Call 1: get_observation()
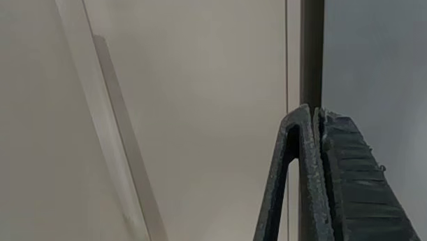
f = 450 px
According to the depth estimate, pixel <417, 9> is 0.42 m from the camera.
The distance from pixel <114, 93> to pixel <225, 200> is 0.27 m.
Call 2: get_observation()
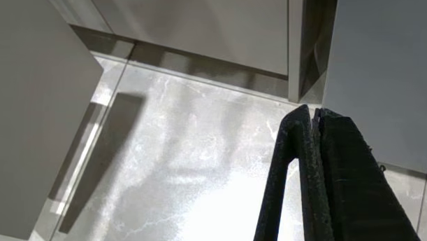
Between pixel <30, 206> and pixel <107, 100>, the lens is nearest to pixel <30, 206>.
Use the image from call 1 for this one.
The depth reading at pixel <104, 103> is 0.82 m.
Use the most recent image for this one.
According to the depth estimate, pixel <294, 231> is 0.76 m from the camera.
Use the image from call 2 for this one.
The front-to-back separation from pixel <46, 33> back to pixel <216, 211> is 0.15 m.
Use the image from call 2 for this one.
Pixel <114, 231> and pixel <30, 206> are 0.15 m apart.
